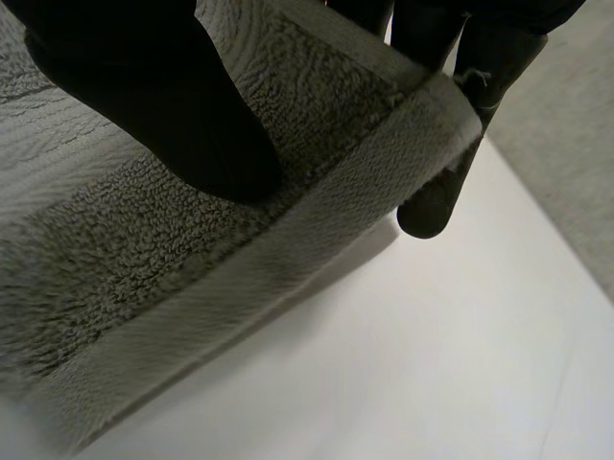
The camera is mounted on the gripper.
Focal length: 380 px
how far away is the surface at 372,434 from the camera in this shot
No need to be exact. The depth is 217 millimeters.
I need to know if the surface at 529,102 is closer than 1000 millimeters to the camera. Yes.
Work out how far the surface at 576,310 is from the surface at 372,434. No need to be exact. It comes to 381 millimeters.
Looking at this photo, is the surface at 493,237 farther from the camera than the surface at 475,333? Yes.
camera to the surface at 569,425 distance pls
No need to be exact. Close to 343 millimeters.
